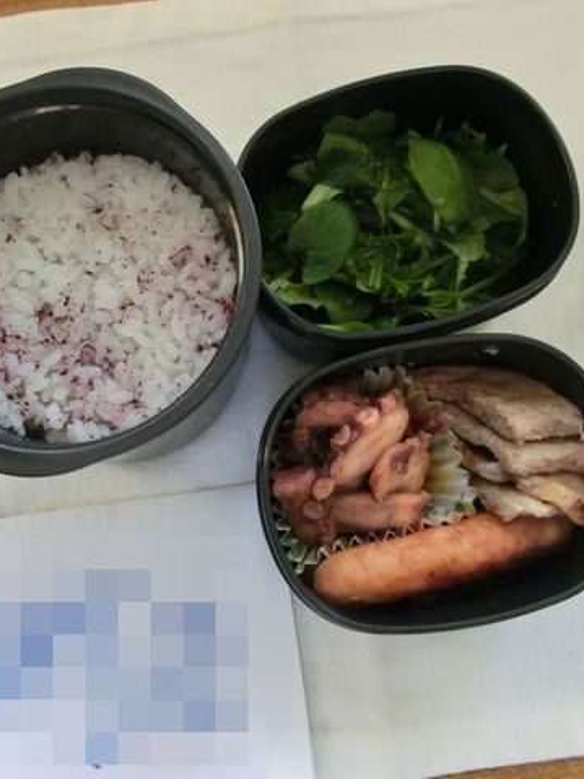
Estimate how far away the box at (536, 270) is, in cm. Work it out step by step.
Edges: (260, 226), (569, 157)
Physical span ≈ 12.4 cm
Apparent span = √((569 - 260)² + (226 - 157)²) = 317 px
Focal length ≈ 720 px
Depth = focal length × physical span / apparent span = 720 × 12.4 / 317 = 28.2 cm
